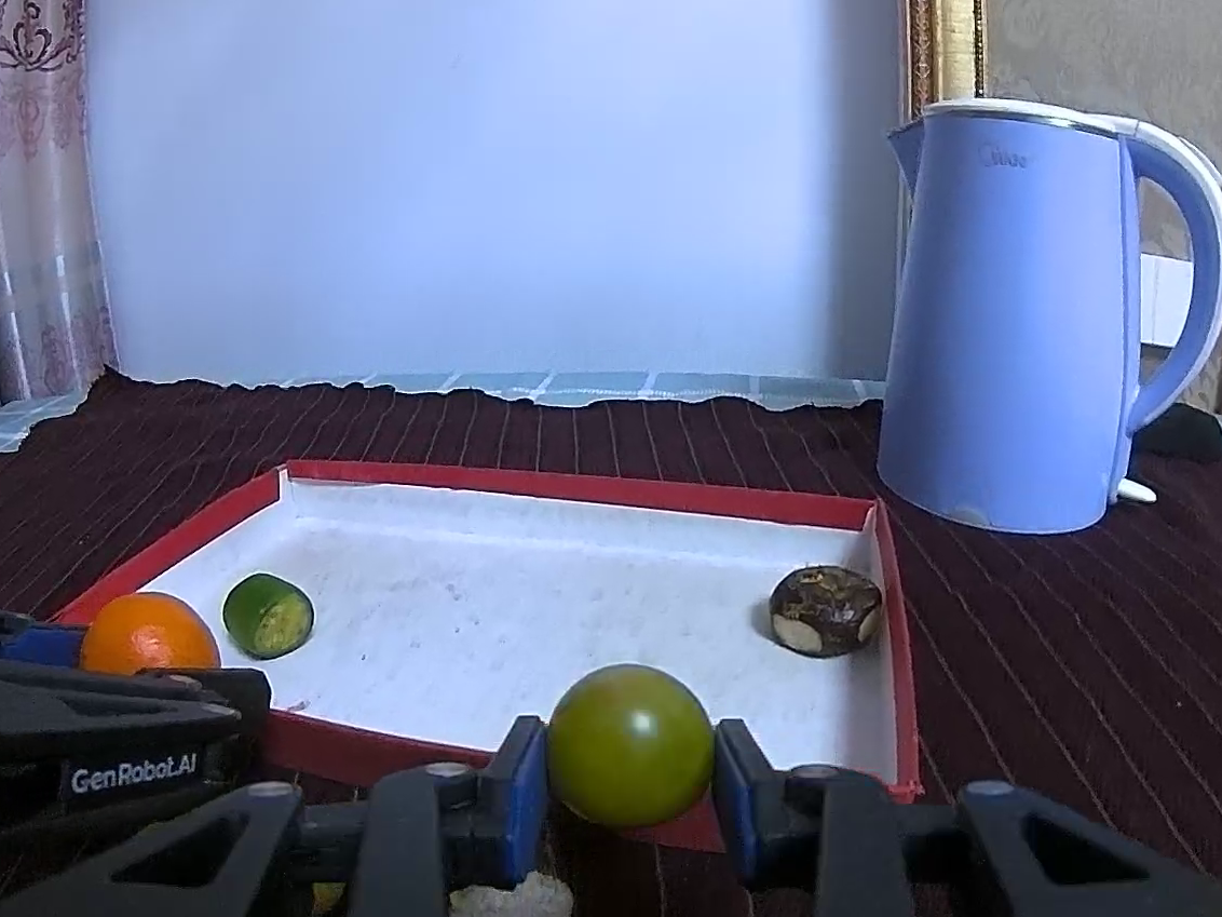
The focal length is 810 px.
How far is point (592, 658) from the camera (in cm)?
31.2
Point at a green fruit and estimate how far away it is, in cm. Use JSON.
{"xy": [630, 738], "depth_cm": 12.8}
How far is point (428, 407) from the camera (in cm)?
62.9
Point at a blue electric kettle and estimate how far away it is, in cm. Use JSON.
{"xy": [1014, 396], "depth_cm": 39.2}
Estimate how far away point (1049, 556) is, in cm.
38.1
